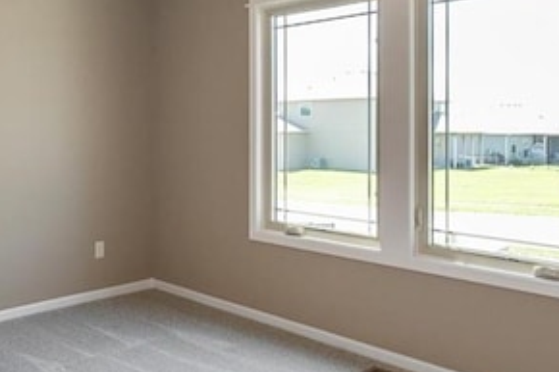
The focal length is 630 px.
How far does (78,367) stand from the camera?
329cm

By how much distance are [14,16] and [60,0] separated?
393 millimetres

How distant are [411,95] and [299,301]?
1430 millimetres

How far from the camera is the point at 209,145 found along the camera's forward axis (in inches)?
177

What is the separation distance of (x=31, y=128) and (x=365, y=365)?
8.26 ft

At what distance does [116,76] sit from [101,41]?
0.28 m

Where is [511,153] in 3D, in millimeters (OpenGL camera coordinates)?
(1073, 168, -3313)

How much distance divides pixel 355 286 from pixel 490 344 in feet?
2.47

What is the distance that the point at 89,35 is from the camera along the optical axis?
434 cm

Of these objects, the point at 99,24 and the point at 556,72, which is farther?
the point at 99,24

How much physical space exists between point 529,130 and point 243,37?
6.02ft

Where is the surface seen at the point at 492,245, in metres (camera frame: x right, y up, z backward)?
(1.00, -0.28, -3.40)

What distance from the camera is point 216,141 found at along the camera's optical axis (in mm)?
4455

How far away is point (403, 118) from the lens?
3533mm

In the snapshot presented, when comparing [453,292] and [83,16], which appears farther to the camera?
[83,16]

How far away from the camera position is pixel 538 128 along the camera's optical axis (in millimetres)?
3237

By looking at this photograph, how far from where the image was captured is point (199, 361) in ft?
11.5

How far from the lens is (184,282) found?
474cm

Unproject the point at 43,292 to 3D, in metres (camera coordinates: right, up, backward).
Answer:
(-1.63, -0.74, -4.17)

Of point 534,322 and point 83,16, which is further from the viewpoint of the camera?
point 83,16

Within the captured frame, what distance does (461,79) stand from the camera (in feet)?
11.2
